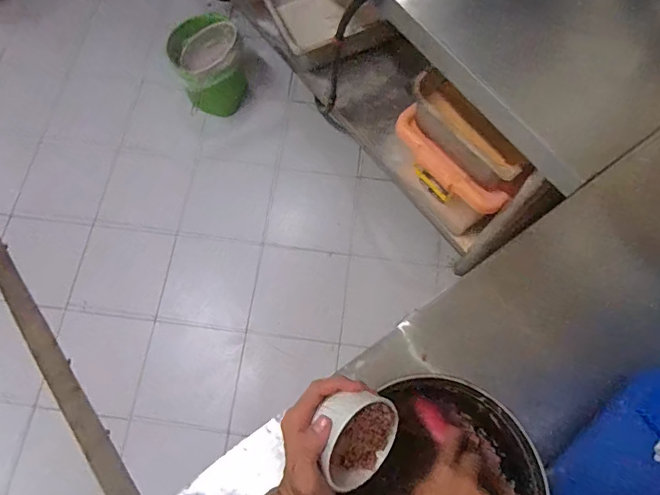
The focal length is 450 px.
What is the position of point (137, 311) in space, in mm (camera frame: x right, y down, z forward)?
(-635, 208, 1450)

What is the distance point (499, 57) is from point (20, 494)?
5.845 ft

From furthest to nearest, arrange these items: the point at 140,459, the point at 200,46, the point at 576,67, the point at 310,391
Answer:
the point at 200,46
the point at 140,459
the point at 576,67
the point at 310,391

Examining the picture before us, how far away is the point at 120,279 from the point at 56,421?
480mm

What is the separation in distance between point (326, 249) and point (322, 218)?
0.123m

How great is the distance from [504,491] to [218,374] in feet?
3.488

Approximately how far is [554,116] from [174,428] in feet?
4.501

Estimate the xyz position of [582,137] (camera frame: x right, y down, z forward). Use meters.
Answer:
(0.591, -0.259, 1.073)

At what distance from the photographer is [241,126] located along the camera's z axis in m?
1.796

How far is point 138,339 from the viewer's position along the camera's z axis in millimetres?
1431

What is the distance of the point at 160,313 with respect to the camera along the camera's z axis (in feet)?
4.751

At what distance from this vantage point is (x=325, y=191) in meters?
1.655

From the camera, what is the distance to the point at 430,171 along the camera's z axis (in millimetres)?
1265

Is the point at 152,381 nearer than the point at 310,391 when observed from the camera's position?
No

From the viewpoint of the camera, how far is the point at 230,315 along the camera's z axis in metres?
1.494

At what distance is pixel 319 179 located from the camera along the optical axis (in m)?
1.666

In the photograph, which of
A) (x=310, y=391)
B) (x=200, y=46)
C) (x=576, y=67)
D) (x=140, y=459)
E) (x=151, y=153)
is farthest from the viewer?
(x=151, y=153)

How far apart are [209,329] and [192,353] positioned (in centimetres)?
9.2

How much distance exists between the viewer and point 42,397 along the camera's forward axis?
55.16 inches

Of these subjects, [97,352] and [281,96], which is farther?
[281,96]

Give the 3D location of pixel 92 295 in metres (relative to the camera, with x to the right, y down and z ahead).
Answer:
(-0.771, 0.154, 1.430)

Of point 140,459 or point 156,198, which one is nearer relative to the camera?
point 140,459

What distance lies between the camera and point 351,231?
158.9 centimetres
